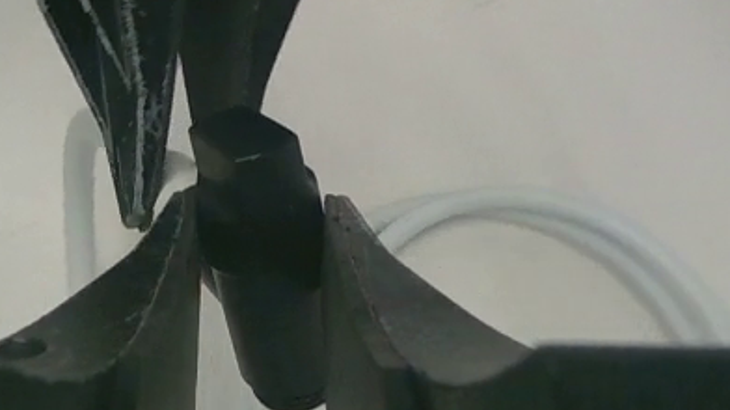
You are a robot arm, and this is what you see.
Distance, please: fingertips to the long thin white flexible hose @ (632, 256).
~357 millimetres
